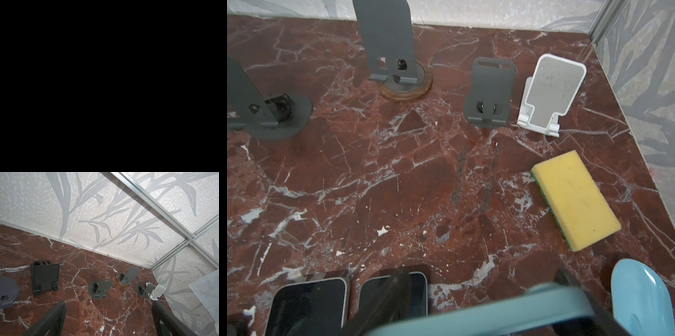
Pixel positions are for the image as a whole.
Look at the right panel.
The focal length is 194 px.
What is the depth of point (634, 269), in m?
0.235
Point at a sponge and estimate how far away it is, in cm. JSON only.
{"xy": [575, 197], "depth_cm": 26.0}
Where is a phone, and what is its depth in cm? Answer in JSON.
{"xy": [494, 315], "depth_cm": 5.5}
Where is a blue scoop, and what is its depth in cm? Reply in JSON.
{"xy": [639, 296], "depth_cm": 22.5}
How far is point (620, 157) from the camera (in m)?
0.319
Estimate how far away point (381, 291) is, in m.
0.078
